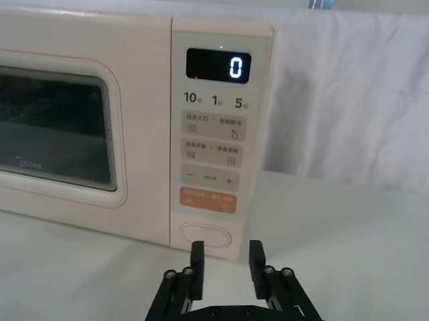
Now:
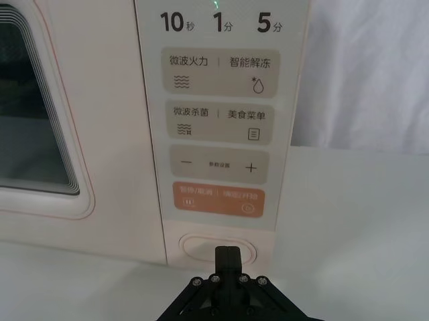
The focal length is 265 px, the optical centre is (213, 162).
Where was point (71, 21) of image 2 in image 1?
[134, 90]
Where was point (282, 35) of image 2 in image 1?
[248, 110]
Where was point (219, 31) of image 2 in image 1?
[215, 105]
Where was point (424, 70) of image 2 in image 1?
[381, 121]
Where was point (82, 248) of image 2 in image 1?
[110, 230]
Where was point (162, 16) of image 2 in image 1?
[185, 94]
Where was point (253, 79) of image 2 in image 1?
[232, 130]
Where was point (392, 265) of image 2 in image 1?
[329, 262]
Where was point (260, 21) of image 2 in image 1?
[236, 102]
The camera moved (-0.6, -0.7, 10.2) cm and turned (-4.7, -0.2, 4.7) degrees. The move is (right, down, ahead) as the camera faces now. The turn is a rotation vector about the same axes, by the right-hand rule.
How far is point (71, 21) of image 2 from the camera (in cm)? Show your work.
Match in image 1: (134, 90)
Lens distortion: small
With the camera's turn undone = (134, 90) rotated by (4.7, 0.2, -4.7) degrees = (126, 73)
Disparity in x = 126 - 71 = 55 px
Pixels from centre = 126 - 213 = -87 px
Depth = (focal length * move right - pixels from centre * move ahead) / disparity = (265 * (-0.6) - (-87) * 10.2) / 55 = (-159 - (-887.4)) / 55 = 728.4 / 55 = 13.2 cm
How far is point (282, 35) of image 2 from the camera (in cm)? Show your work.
Match in image 1: (248, 110)
Lens distortion: small
With the camera's turn undone = (248, 110) rotated by (4.7, 0.2, -4.7) degrees = (244, 84)
Disparity in y = 84 - 35 = 49 px
Pixels from centre = 84 - 162 = -78 px
Depth = (focal length * move down - pixels from centre * move ahead) / disparity = (265 * (-0.7) - (-78) * 10.2) / 49 = (-185.5 - (-795.6)) / 49 = 610.1 / 49 = 12.5 cm
